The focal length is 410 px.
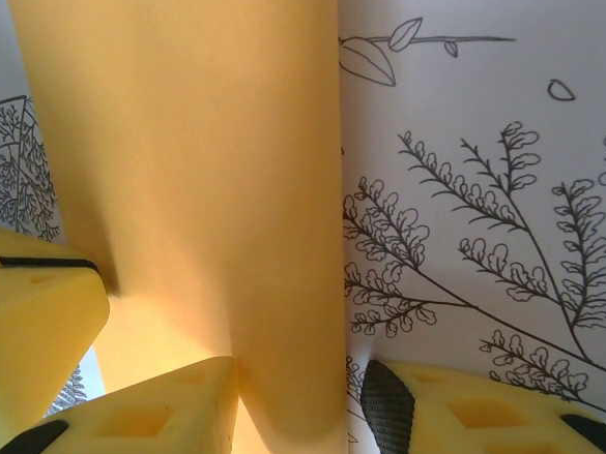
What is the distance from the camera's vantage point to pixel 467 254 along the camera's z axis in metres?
0.073

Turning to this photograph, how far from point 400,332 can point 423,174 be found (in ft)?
0.111

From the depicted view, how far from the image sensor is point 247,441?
10.8cm

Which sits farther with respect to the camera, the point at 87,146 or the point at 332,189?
the point at 87,146

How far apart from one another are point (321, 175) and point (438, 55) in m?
0.028

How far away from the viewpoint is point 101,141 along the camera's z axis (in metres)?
0.098

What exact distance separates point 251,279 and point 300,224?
0.018m

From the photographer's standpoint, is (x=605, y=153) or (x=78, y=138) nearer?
(x=605, y=153)

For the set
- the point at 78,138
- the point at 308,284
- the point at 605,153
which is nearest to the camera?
the point at 605,153

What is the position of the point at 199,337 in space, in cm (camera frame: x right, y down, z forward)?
(-2.6, 2.8, 10.3)

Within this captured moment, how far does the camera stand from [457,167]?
0.069 metres

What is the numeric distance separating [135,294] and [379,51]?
0.287ft

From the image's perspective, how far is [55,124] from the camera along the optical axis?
0.344 ft

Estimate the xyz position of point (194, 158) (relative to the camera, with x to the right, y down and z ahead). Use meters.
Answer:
(-0.023, -0.014, 0.085)

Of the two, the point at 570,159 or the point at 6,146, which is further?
the point at 6,146

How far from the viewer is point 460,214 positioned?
0.072 metres

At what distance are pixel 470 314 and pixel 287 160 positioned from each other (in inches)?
1.79

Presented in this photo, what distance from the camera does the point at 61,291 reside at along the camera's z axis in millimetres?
93

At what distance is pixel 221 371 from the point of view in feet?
0.266

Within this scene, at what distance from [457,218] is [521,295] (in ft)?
0.059

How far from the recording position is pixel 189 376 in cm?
7.9

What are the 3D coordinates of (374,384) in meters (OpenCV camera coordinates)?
(0.016, 0.035, 0.089)

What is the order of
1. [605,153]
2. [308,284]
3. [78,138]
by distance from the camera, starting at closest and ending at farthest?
1. [605,153]
2. [308,284]
3. [78,138]
